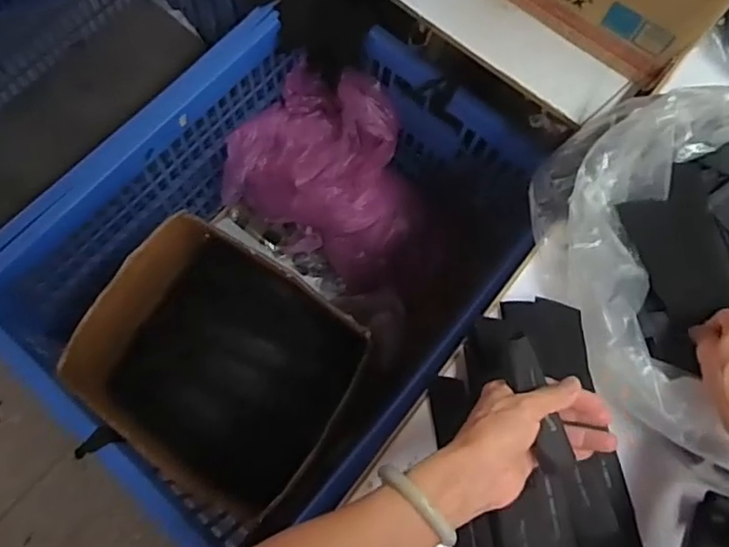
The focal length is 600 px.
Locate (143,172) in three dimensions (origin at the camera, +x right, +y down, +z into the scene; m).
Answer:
(-0.392, -0.179, 1.035)

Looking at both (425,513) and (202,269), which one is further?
(202,269)

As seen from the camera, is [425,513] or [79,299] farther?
[79,299]

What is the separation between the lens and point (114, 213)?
40.97 inches

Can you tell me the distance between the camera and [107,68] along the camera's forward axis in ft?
5.139

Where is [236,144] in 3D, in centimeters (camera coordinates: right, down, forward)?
(-25.8, -26.0, 117.9)

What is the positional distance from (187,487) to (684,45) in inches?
35.45

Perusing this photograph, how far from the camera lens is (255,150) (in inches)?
47.98

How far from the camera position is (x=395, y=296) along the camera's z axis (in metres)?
1.179

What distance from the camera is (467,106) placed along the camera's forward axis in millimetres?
1057

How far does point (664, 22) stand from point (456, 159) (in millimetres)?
518

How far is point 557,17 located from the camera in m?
0.824

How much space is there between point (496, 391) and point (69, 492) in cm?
111.5

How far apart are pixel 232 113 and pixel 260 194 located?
0.198 metres

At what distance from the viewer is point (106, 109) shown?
162.0cm

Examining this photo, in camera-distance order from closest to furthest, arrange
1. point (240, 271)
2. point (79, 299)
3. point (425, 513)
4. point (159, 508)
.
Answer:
point (425, 513)
point (159, 508)
point (240, 271)
point (79, 299)

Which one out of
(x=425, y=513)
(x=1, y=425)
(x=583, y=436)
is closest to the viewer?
(x=425, y=513)

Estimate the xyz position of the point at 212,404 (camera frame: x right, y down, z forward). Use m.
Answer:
(-0.231, 0.196, 0.916)

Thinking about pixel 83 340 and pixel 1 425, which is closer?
pixel 83 340

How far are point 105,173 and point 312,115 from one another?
1.461ft

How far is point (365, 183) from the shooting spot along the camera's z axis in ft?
4.077

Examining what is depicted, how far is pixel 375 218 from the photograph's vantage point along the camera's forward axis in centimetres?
121.1

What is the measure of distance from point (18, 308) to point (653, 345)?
913 millimetres
